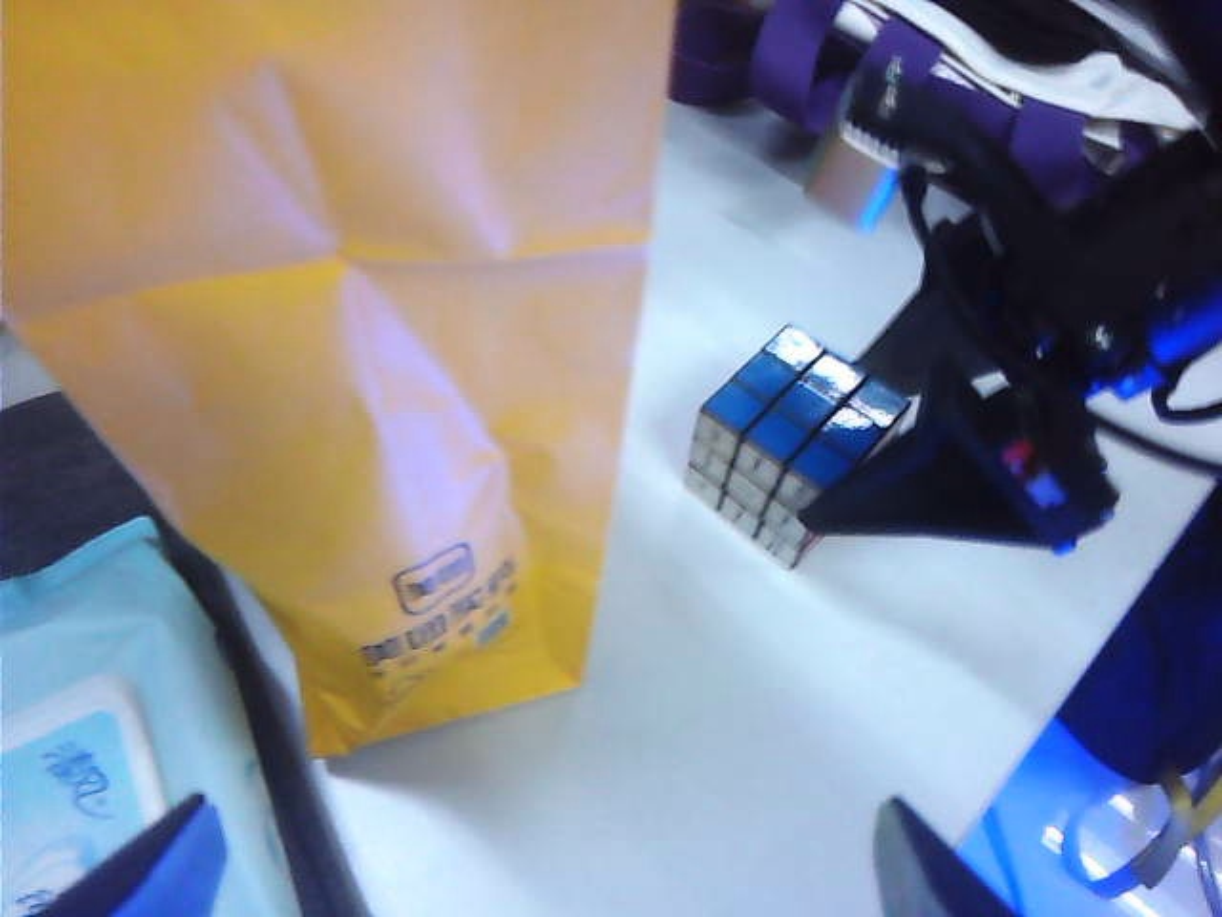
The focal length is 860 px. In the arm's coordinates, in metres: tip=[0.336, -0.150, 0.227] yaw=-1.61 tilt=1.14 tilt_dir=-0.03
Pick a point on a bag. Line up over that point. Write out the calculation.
Bag: pixel (325, 243)
Going straight down, the gripper lands: below the picture
Error right in the picture ≈ -0.035 m
Error up in the picture ≈ 0.072 m
Picture right, in the arm's axes = (cos(yaw), sin(yaw)) = (cos(-1.61), sin(-1.61)) = (-0.039, -0.999)
Picture up, in the arm's axes = (-sin(yaw), cos(yaw)) = (0.999, -0.039)
Move = error right × picture right + error up × picture up = -0.035 × (-0.039, -0.999) + 0.072 × (0.999, -0.039) = (0.073, 0.032) m
Goal = tip + move = (0.336, -0.150) + (0.073, 0.032) = (0.409, -0.118) m
Length of the move = √(0.073² + 0.032²) = 0.080 m
Lined up to begin with (within 0.02 m)? 0.080 ≥ 0.02, so no
